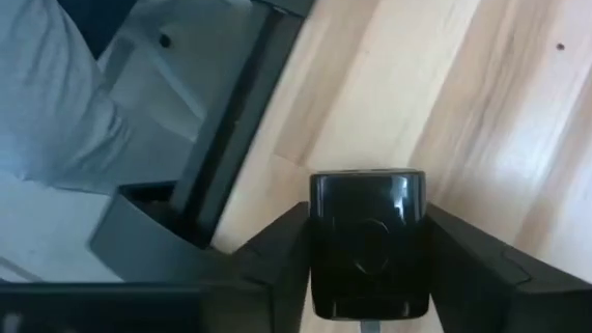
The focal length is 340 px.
### Is the black block's width under 51 millimetres? Yes or no?
yes

### How far off is the black block from whoever took this picture? Roughly is fine. Write numbers in words.
eighty-nine millimetres

